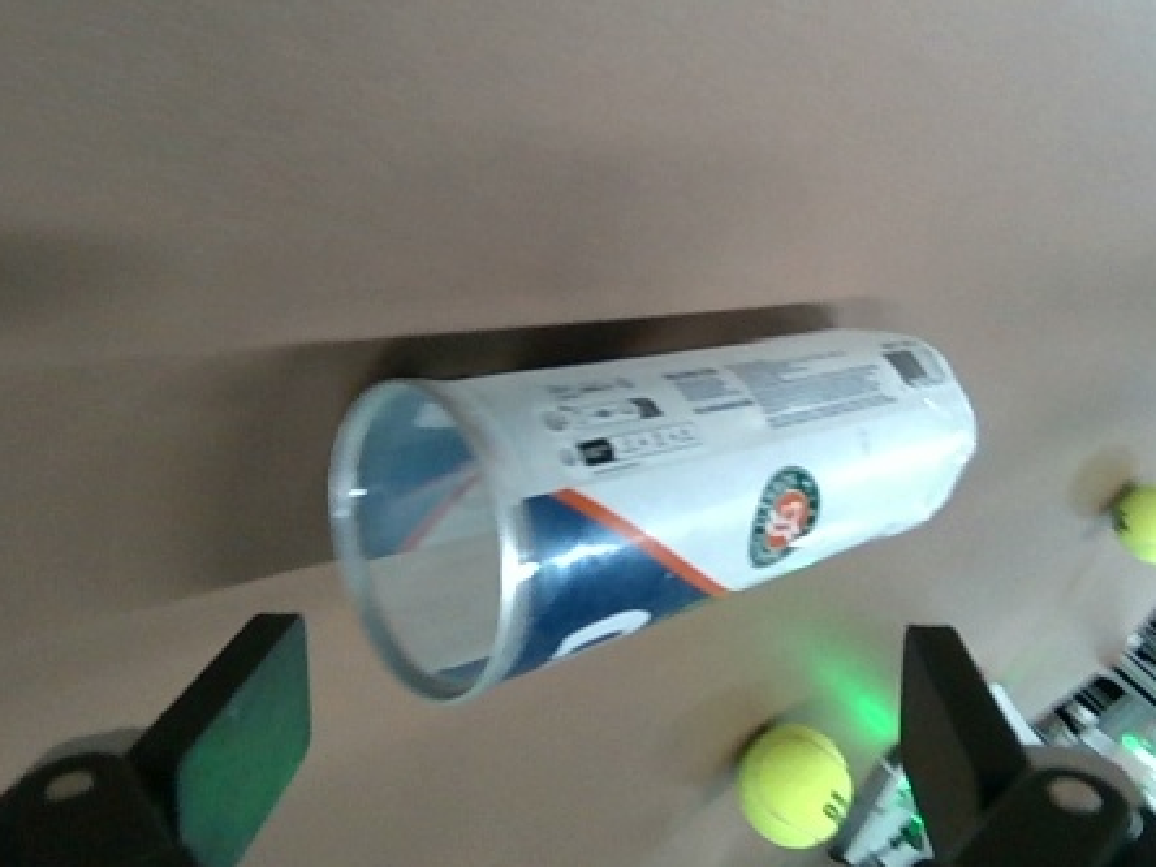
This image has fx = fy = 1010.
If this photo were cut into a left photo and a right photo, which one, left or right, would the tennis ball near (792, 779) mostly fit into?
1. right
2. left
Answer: 1. right
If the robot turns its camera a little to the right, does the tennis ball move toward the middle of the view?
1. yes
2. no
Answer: 1. yes
